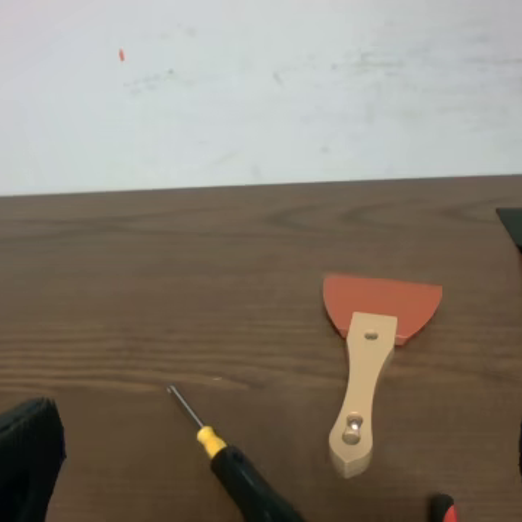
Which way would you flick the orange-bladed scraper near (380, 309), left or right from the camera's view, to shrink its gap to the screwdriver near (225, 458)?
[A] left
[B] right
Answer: A
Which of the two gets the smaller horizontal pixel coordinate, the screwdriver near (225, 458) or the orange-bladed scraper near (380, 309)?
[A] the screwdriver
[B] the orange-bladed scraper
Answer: A
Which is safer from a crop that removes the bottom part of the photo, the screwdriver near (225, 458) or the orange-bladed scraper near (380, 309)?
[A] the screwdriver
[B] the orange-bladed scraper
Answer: B
